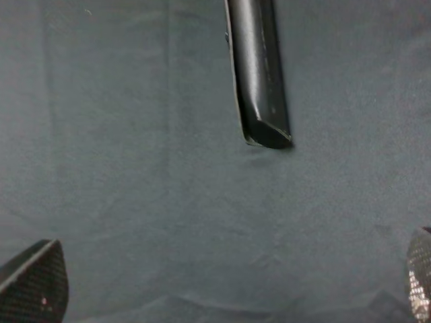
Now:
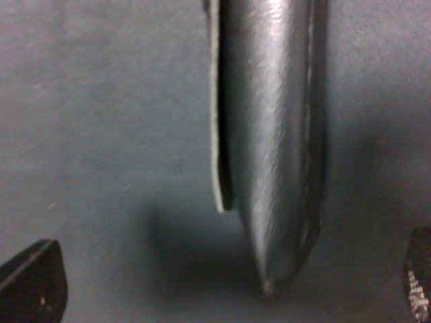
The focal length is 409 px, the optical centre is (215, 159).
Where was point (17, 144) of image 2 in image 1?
[145, 121]
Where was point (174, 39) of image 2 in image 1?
[216, 72]
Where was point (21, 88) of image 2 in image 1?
[149, 96]
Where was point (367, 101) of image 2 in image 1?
[311, 93]
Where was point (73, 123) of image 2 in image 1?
[171, 110]
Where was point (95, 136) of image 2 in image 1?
[181, 116]
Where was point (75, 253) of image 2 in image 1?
[170, 177]
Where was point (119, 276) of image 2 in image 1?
[193, 190]
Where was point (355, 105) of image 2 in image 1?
[305, 96]
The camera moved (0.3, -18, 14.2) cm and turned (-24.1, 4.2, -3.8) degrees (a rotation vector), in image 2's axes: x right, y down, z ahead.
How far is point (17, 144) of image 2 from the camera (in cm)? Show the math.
In image 1: (145, 121)
Lens distortion: small
Without the rotation = (145, 121) rotated by (24.1, -4.2, 3.8) degrees = (110, -81)
Parallax in y = -81 - 144 = -225 px
Pixels from centre = -81 - 159 = -240 px
Depth = (focal length * move down - pixels from centre * move ahead) / parallax = (409 * (-18) - (-240) * 14.2) / (-225) = (-7362 - (-3408)) / (-225) = -3954 / (-225) = 17.6 cm
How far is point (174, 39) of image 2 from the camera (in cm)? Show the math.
In image 1: (216, 72)
Lens distortion: small
Without the rotation = (216, 72) rotated by (24.1, -4.2, 3.8) degrees = (196, -141)
Parallax in y = -141 - 39 = -180 px
Pixels from centre = -141 - 159 = -300 px
Depth = (focal length * move down - pixels from centre * move ahead) / parallax = (409 * (-18) - (-300) * 14.2) / (-180) = (-7362 - (-4260)) / (-180) = -3102 / (-180) = 17.2 cm
